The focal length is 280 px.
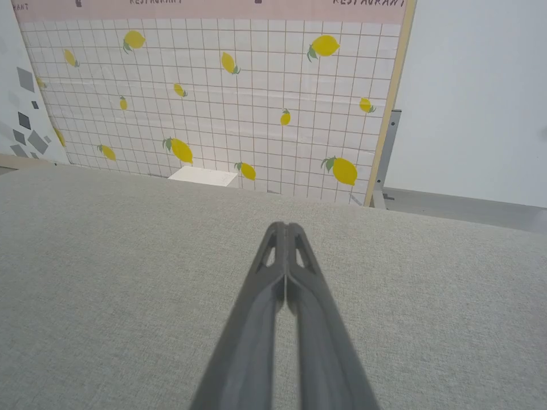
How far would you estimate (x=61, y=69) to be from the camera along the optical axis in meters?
0.98

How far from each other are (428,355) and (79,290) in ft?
1.03

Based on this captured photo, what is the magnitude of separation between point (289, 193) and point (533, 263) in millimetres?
716

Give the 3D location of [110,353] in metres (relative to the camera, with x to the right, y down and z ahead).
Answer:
(-0.128, 0.117, 0.219)

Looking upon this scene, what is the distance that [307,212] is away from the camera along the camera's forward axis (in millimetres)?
407

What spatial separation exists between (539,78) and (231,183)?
3.152 feet

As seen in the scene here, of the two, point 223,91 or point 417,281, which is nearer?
point 417,281

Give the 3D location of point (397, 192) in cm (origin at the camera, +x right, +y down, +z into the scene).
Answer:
(46.6, -4.6, 105.1)

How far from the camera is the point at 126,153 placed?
1.11 metres

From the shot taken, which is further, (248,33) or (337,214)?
(248,33)

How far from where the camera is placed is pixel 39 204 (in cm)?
41.5

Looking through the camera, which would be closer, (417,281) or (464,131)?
(417,281)

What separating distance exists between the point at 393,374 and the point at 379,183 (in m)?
0.89

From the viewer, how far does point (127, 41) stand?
0.87 m

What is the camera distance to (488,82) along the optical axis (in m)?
0.80

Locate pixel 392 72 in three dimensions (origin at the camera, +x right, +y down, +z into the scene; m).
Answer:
(0.312, -0.347, 0.728)

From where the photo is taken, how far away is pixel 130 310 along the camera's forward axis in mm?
252

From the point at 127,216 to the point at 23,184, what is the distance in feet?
0.88

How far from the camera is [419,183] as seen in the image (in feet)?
3.30

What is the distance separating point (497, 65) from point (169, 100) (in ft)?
3.27

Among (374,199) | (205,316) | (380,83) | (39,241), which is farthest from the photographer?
(374,199)

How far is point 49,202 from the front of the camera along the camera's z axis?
41.8 centimetres

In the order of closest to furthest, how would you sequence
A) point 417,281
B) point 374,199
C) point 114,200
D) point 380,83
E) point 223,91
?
point 417,281 < point 114,200 < point 380,83 < point 223,91 < point 374,199
